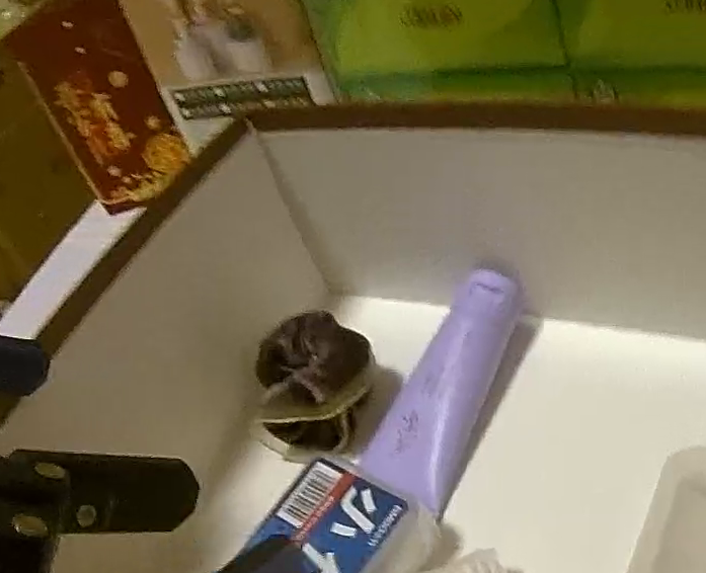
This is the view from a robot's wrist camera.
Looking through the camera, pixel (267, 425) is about 32.2 centimetres away.
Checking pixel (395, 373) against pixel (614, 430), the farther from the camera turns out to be pixel (395, 373).
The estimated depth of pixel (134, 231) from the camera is 29.7 centimetres.
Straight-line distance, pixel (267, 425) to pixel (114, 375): 7.1 centimetres.
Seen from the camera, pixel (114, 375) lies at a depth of 28.9 centimetres.
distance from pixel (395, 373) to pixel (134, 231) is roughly 13.4 centimetres
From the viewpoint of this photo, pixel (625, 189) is 26.1 centimetres away.
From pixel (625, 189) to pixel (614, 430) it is 9.5 centimetres.
